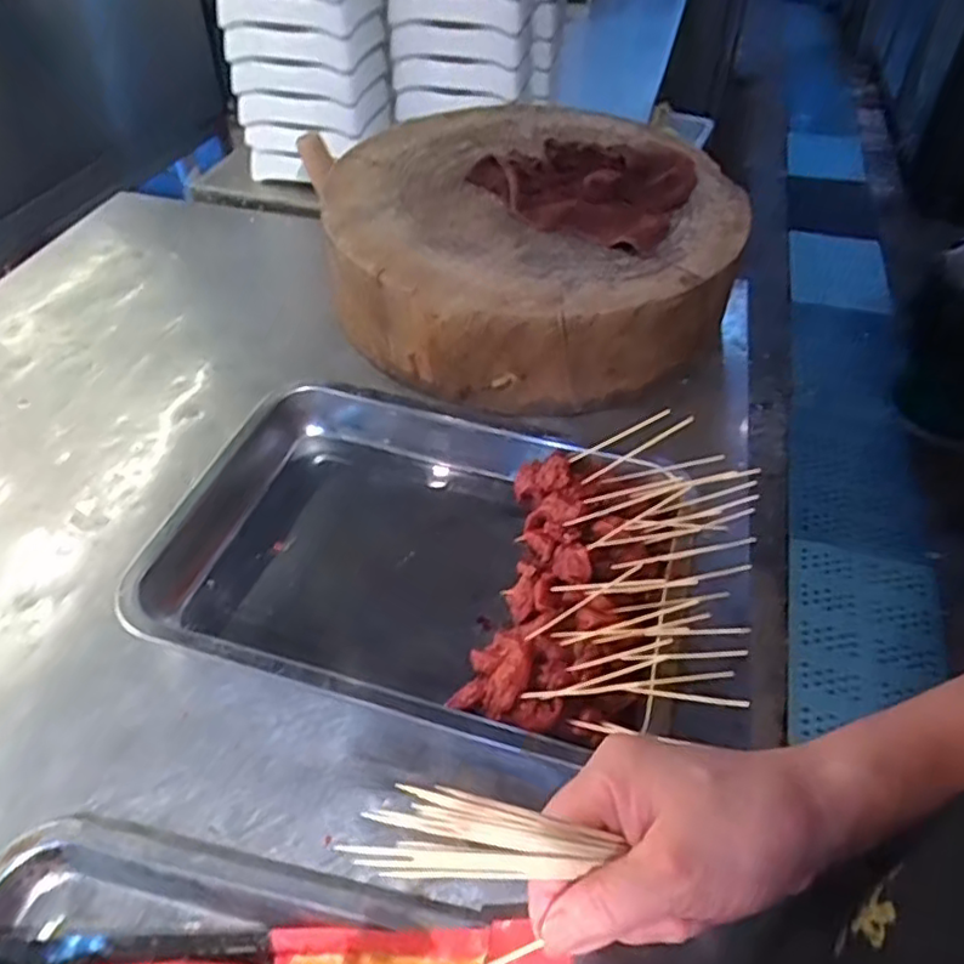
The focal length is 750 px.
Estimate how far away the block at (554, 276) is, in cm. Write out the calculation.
Edges: (320, 220), (752, 220)
Physical size ≈ 40.9 cm
Apparent size = 752 − 320 = 432 px
Distance = focal length × physical size / apparent size = 750 × 40.9 / 432 = 71.0 cm
